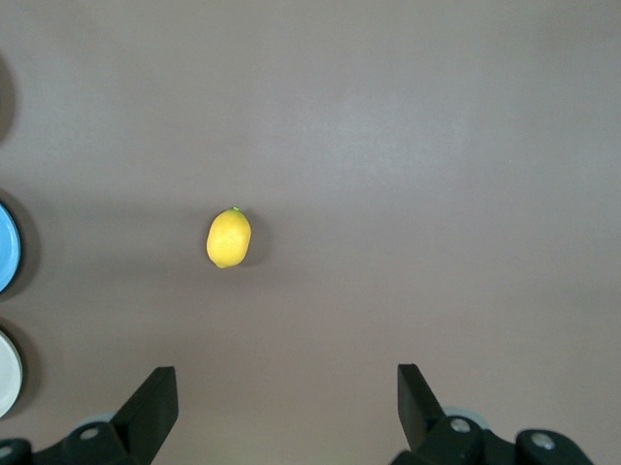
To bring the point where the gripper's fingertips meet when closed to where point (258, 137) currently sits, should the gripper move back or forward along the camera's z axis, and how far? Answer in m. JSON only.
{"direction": "forward", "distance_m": 0.407}

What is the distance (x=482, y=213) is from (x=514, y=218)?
54mm

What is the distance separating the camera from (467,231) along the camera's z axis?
60.5cm

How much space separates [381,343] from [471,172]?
0.315m

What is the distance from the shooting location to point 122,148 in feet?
1.869

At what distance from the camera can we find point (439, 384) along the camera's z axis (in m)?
0.652

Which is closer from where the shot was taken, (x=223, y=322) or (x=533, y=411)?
(x=223, y=322)

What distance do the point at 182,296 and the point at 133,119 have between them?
0.287 metres

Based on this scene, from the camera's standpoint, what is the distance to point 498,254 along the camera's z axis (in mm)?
613

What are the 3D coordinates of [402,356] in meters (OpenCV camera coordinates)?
(0.153, 0.211, 0.641)

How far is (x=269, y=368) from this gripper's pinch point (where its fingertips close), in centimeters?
51.0

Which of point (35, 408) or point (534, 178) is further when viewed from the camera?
point (35, 408)

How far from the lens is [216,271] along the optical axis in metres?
0.608

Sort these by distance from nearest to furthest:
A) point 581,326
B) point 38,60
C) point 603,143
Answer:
1. point 38,60
2. point 603,143
3. point 581,326

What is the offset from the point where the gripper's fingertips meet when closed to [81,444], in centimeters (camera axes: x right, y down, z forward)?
(-5.0, -0.4, -6.5)

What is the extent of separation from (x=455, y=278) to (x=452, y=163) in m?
0.188

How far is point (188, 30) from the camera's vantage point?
0.541 metres

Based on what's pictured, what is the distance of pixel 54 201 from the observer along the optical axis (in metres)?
0.582

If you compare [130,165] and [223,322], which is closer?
[130,165]

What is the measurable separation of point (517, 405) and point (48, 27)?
968 millimetres

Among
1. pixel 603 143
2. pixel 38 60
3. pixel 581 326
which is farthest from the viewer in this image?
pixel 581 326

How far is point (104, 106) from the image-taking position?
55.8 cm

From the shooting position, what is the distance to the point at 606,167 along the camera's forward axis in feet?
1.937

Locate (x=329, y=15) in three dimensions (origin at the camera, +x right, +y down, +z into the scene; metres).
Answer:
(0.024, -0.319, 0.542)

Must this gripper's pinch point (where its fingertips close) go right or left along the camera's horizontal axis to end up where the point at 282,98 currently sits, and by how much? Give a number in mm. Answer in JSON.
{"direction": "left", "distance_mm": 34}

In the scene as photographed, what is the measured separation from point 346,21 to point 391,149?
0.197m

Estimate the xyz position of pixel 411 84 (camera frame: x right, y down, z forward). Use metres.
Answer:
(0.149, -0.225, 0.562)
